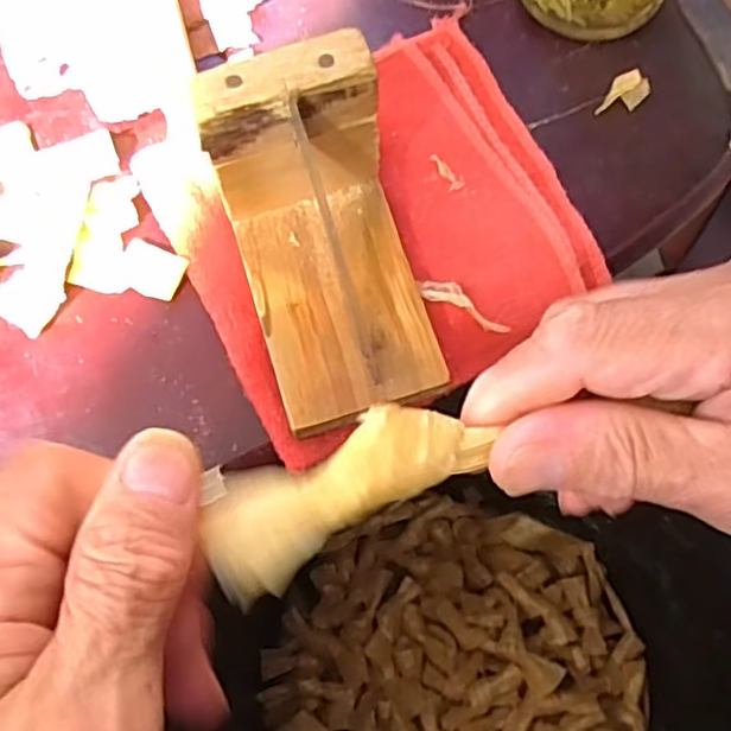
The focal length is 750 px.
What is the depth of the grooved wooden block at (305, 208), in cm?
25.4
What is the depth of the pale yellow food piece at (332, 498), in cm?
17.9
